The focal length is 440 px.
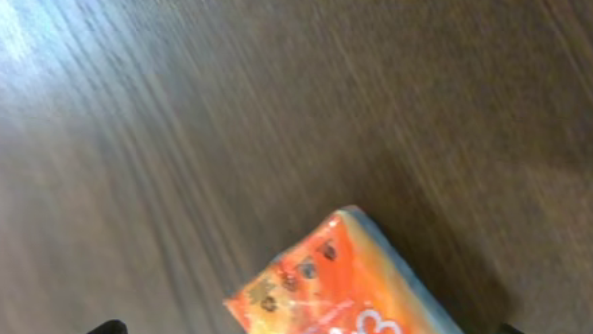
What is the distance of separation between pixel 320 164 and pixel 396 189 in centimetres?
2.9

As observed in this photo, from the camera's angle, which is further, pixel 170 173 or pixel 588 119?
pixel 170 173

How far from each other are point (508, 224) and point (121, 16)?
0.17m

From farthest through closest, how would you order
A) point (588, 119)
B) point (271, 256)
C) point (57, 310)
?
point (57, 310)
point (271, 256)
point (588, 119)

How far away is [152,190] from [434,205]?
0.11 metres

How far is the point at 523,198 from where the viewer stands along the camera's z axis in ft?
0.46

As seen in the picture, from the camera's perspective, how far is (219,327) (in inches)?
6.62

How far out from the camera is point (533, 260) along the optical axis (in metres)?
0.14

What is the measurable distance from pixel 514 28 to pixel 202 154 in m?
0.12

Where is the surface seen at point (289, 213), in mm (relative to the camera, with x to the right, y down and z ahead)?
(-3, 17, 161)

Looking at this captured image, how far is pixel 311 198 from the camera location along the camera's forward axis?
159 mm

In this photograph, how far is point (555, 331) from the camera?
136 mm

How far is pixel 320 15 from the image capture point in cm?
15.9

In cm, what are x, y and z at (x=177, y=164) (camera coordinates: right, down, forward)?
(-4.7, -0.1, 17.4)

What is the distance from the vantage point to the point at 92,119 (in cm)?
18.5

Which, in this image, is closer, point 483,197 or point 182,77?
point 483,197

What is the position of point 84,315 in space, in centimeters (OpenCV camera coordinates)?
(-9.1, 6.4, 18.5)

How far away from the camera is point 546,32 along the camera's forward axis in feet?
0.46

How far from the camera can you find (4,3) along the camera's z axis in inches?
7.79

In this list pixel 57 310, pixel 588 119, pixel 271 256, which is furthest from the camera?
pixel 57 310

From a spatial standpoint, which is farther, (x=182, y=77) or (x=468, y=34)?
(x=182, y=77)

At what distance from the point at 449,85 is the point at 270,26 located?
0.223ft

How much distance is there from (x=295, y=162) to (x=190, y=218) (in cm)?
4.8
